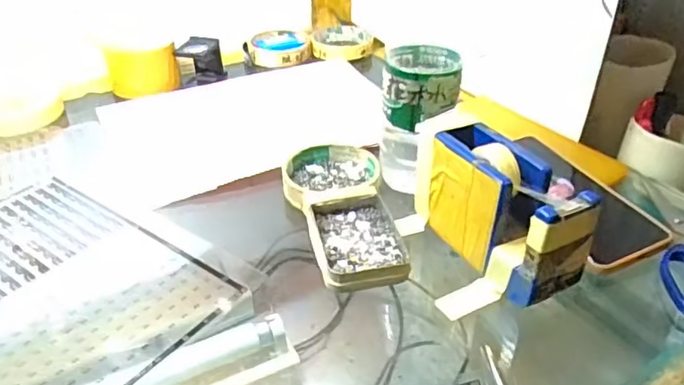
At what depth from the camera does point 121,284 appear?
39.1 centimetres

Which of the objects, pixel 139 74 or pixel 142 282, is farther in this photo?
pixel 139 74

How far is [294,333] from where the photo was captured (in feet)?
1.88

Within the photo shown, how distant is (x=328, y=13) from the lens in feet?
2.76

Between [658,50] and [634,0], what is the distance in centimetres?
7.2

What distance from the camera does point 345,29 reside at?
80.3 centimetres

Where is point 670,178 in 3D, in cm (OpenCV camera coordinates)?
(29.5, -1.3, 50.8)

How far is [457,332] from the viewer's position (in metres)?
0.57

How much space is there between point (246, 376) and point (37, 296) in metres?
0.19

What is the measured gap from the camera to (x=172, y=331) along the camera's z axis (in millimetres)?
360

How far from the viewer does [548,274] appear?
354mm

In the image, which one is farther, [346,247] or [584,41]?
[584,41]

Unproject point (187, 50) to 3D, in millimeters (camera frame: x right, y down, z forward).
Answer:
(-179, -164, 654)

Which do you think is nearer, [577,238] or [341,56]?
[577,238]

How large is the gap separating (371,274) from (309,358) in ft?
0.65

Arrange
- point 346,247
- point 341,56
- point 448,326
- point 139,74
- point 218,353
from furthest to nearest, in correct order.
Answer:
point 341,56 > point 139,74 > point 448,326 > point 218,353 > point 346,247

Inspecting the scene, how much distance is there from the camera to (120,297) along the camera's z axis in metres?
0.38

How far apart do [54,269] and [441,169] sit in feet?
0.94

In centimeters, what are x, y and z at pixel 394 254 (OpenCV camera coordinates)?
(3.8, 4.5, 41.2)

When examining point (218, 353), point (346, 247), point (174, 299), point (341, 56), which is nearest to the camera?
point (174, 299)

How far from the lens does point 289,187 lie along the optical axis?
46.8cm

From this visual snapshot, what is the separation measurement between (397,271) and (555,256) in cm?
10.4

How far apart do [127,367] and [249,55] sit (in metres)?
0.49
